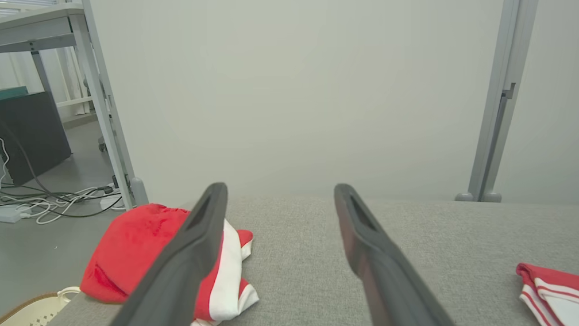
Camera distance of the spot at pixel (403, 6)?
About 57.7 cm.
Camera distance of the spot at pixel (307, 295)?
About 26.4 cm.
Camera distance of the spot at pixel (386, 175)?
About 71.0 cm.
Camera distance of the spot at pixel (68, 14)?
About 85.0 cm.
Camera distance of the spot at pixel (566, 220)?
About 35.0 cm.
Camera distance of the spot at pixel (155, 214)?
About 34.9 cm.
